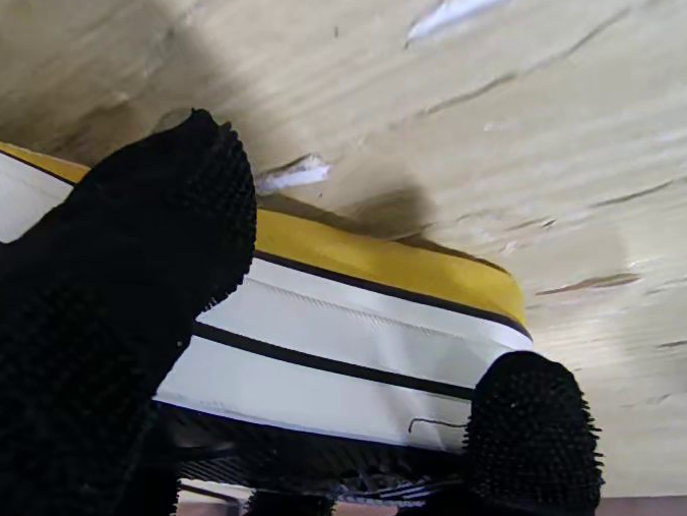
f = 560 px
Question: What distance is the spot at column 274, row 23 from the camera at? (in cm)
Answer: The depth is 8.1 cm.

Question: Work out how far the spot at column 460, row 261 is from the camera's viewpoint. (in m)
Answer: Approximately 0.135 m.

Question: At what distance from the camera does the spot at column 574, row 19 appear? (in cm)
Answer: It's about 8.3 cm away.

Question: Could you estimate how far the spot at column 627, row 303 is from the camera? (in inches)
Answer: Approximately 6.0 in.

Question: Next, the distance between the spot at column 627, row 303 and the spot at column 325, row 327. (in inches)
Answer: Roughly 3.2 in.

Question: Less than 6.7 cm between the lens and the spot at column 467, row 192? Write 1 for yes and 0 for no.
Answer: 0

